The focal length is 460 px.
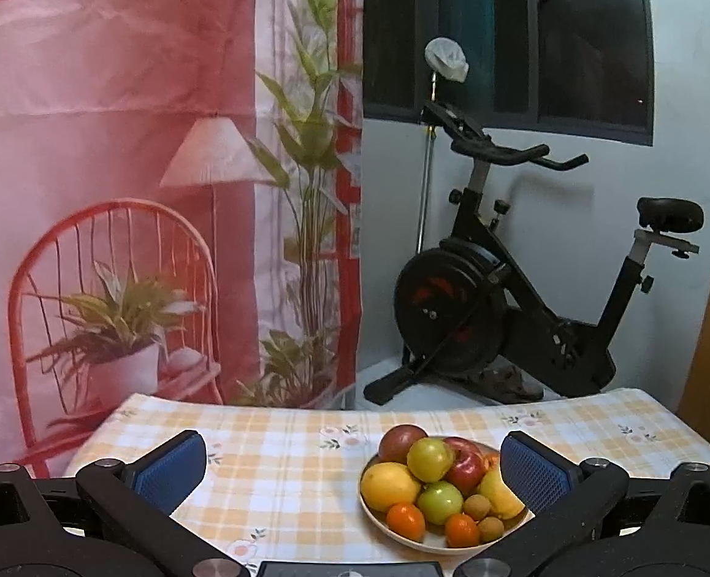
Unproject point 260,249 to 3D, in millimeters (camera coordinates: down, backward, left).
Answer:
(-81, -927, 194)

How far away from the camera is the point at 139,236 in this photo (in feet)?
2.211

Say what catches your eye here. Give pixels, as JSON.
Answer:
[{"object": "dark window", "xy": [507, 16]}]

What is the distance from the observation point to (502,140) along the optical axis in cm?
164.5

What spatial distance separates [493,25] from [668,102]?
87.0 cm

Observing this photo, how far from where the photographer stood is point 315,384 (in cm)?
115.2

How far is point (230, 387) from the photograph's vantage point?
3.008 feet

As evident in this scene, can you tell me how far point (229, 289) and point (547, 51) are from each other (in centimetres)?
152.7

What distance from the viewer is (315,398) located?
1163mm

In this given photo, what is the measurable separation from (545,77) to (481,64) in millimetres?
333

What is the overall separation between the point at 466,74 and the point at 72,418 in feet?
6.271

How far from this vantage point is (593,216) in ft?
4.672

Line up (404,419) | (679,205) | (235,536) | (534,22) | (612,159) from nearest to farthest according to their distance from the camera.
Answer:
(235,536) < (404,419) < (679,205) < (612,159) < (534,22)

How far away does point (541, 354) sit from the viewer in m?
1.387

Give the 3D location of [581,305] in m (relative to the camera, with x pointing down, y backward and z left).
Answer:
(0.047, -1.504, -0.812)

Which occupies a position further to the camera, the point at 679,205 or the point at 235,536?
the point at 679,205

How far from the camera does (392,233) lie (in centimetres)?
180.7

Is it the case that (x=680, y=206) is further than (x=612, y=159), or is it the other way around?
(x=612, y=159)
